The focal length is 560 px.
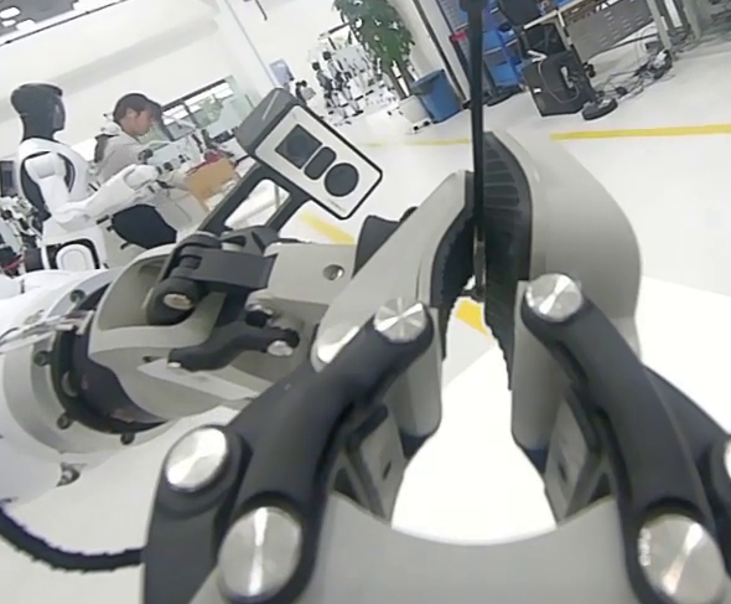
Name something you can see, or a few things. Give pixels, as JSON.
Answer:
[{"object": "black zip tie", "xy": [475, 86]}]

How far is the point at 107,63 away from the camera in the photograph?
735.3 centimetres

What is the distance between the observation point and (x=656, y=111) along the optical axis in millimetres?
2862

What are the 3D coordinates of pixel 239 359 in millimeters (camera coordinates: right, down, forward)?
(-51, 20, 268)

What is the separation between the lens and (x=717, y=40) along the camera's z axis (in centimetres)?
317.1

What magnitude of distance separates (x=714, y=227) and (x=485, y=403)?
5.367ft

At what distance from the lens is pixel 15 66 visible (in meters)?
7.17

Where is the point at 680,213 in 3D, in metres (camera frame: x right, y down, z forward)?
(1.206, -0.322, 1.910)

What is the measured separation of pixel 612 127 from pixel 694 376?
10.111 feet

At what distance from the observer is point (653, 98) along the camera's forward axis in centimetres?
303.7

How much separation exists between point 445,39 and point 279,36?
3447 mm

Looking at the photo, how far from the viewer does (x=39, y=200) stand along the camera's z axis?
8.730ft

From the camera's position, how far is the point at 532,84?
160.39 inches

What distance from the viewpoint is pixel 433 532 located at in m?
0.47
